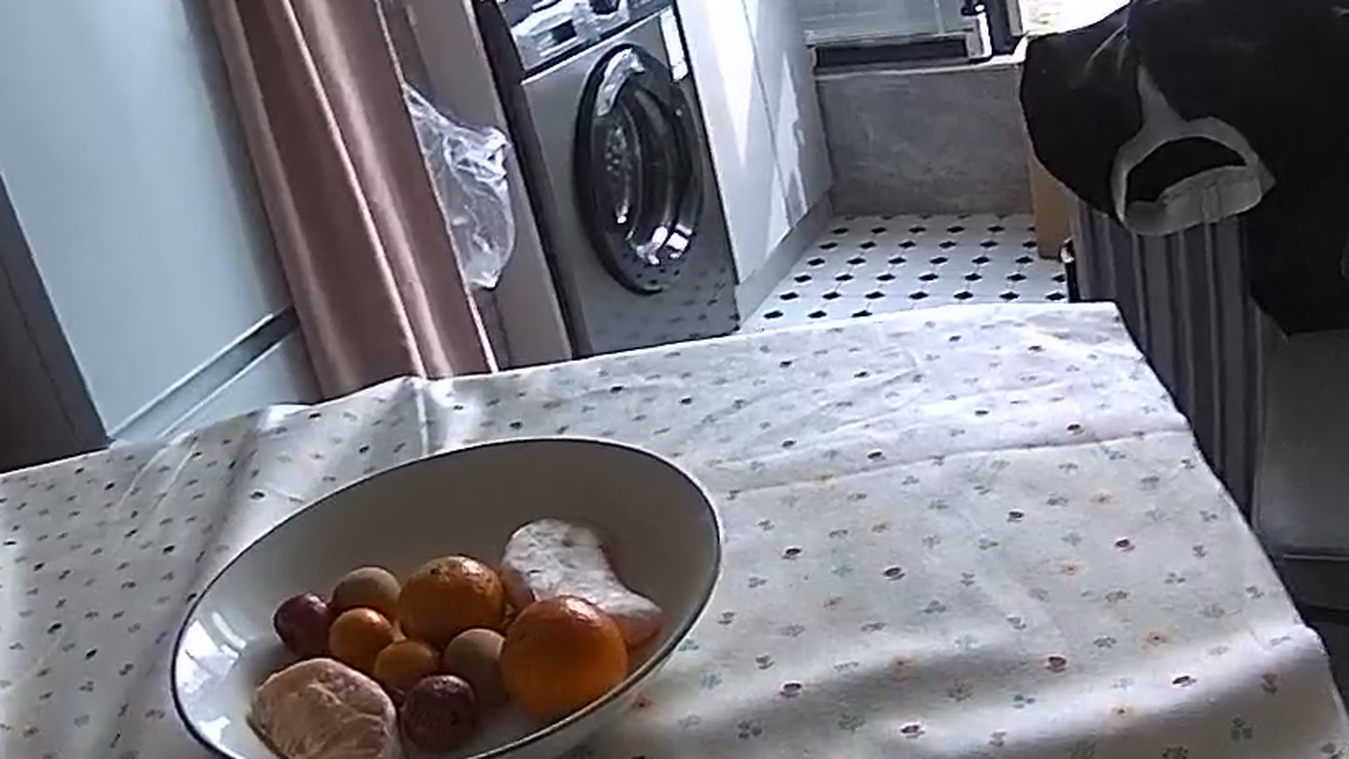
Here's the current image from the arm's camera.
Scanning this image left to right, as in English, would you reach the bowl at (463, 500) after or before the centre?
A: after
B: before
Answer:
B: before
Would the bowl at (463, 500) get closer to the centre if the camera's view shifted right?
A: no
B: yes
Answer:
A: no
